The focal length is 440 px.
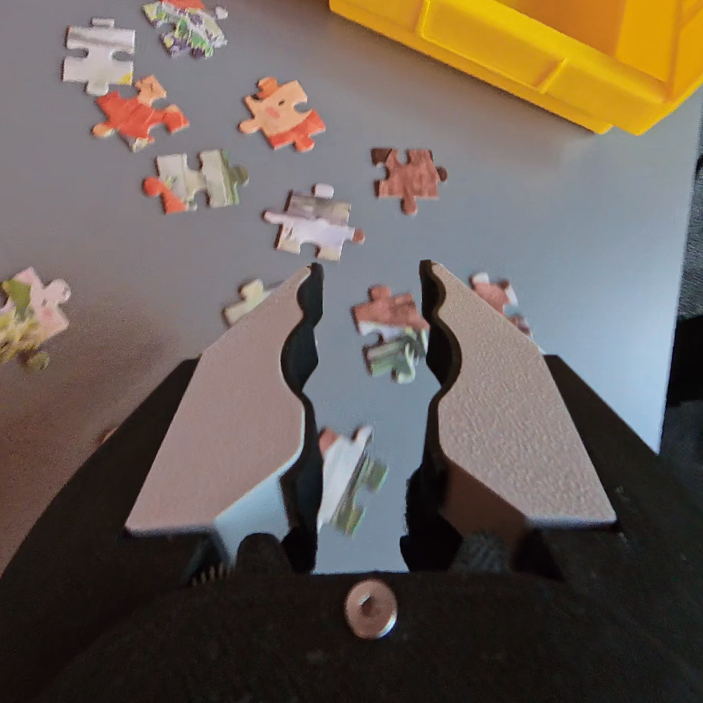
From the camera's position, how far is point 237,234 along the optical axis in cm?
21.3

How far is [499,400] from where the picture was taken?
3.25 inches

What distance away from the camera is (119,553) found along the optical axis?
6.5 cm

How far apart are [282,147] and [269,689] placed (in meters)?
0.229

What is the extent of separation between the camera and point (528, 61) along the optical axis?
209 mm

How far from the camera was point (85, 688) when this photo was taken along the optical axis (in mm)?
50

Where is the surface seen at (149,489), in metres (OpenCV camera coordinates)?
(-0.031, 0.020, 0.072)

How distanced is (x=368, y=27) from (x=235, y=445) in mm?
274

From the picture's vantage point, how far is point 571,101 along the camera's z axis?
0.223 m

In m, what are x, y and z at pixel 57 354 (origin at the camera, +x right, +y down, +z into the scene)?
(-0.122, -0.001, 0.193)

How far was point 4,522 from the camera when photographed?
0.595 feet

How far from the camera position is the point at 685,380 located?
318mm

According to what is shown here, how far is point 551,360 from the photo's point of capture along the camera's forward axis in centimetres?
9.1

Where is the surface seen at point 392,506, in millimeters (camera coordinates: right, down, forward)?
(19, 66, 201)
